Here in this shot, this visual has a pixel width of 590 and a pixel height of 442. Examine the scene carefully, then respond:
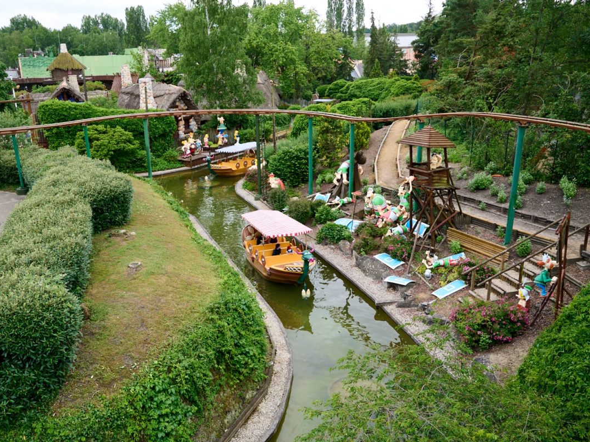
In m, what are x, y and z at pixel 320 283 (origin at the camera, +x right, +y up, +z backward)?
(0.86, -2.11, -15.59)

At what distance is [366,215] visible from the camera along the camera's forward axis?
1909cm

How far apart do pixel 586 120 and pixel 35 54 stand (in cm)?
8466

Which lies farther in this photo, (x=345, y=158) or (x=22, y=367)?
(x=345, y=158)

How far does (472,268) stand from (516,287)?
3.93 ft

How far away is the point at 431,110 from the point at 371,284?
18.9m

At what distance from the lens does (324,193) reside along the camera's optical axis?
22.6 metres

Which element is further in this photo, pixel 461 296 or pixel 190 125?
pixel 190 125

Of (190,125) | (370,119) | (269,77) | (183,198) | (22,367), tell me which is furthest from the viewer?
(269,77)

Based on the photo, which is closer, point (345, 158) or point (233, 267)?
point (233, 267)

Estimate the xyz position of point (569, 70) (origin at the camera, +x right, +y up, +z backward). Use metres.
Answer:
(12.60, 6.91, -21.26)

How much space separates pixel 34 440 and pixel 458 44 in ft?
120

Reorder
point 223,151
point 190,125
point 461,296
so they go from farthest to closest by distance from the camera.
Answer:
point 190,125
point 223,151
point 461,296

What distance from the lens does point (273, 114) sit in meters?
26.5

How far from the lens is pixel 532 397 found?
701 centimetres

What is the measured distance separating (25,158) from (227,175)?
13.2 meters

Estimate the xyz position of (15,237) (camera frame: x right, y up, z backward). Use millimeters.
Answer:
(-6132, -369, -10123)

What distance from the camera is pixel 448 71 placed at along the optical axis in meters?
30.7

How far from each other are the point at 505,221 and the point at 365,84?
116 ft

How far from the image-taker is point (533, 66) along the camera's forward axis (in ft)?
66.8

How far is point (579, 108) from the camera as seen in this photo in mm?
18189

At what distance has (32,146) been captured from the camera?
22.2 meters

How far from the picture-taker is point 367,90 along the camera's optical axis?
47.8 metres
